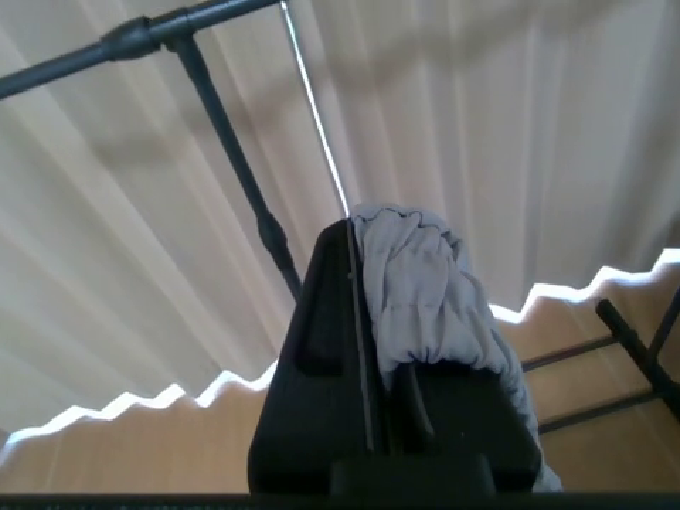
How much more remote from the camera is the spot at (x=146, y=312) than the spot at (x=308, y=119)?
349 millimetres
So how far away from us is the spot at (x=275, y=84) in this picture?
762 millimetres
The spot at (x=558, y=412) or the spot at (x=153, y=455): which one is farther away from the camera?
the spot at (x=153, y=455)
Distance of the spot at (x=554, y=269) from the lens?
1281 millimetres
How far are the spot at (x=81, y=182) and the spot at (x=558, y=412) from each other?
1199 millimetres
Tell me how far into the scene the spot at (x=81, y=182) sits, measured from the camera.
861 millimetres
